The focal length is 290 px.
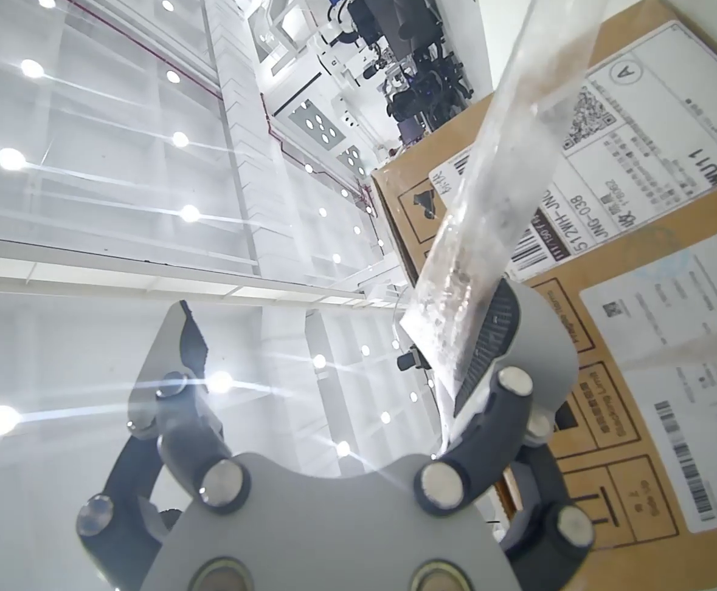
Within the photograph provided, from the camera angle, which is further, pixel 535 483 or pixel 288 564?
pixel 535 483

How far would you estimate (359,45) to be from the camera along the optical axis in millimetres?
3430

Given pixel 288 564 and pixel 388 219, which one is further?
pixel 388 219

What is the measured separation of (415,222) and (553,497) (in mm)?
120

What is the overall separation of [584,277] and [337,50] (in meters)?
4.57

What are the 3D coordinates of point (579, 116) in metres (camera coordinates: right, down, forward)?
(0.090, -0.073, 0.113)

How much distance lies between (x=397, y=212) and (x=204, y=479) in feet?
0.45

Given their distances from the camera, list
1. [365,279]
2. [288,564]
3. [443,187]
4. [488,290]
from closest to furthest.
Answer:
[288,564], [488,290], [443,187], [365,279]

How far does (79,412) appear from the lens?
2.31 metres

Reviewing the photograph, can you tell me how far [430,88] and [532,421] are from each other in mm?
4552

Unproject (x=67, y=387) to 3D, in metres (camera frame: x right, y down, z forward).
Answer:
(-2.546, 0.811, 2.294)

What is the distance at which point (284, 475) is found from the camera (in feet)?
0.20

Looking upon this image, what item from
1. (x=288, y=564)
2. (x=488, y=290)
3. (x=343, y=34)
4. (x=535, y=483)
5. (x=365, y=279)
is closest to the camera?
(x=288, y=564)

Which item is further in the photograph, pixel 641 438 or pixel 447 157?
pixel 447 157

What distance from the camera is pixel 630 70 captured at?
0.10 meters

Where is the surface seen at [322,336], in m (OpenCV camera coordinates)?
(-0.721, 0.738, 5.320)

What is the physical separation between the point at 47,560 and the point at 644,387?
3.59 metres

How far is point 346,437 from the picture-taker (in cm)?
486.9

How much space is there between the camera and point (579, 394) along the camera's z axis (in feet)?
0.38

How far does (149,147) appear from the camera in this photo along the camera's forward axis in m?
3.53

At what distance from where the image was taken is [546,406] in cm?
8.0

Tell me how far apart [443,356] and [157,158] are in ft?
15.71

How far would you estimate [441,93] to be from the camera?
3635mm
